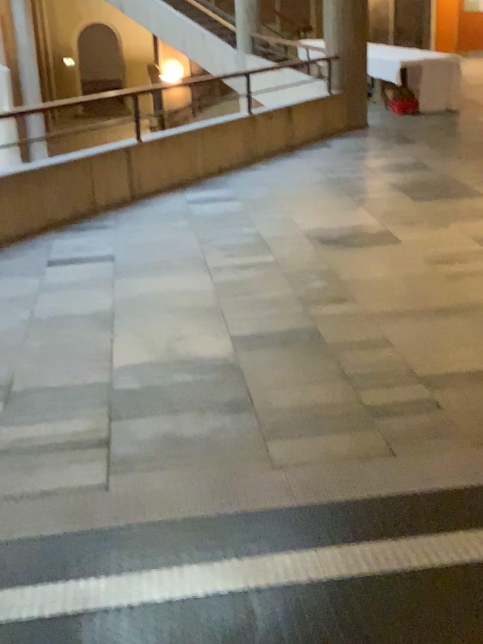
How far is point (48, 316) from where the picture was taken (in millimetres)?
4734

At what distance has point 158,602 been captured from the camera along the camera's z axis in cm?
246

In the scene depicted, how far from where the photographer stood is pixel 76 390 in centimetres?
387

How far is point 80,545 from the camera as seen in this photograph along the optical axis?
2768mm

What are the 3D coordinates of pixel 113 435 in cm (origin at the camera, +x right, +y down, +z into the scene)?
(-51, 44, 347)

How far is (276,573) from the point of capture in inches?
101

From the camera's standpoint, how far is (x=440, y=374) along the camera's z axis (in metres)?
3.85

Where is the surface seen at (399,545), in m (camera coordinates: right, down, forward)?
(0.47, 0.67, 2.65)

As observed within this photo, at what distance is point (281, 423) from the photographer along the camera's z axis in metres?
3.49

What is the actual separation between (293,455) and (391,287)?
1881 mm

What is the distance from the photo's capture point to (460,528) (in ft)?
8.90

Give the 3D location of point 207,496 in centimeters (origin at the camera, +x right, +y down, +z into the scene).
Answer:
(-12, 59, 300)

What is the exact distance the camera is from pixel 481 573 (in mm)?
2499
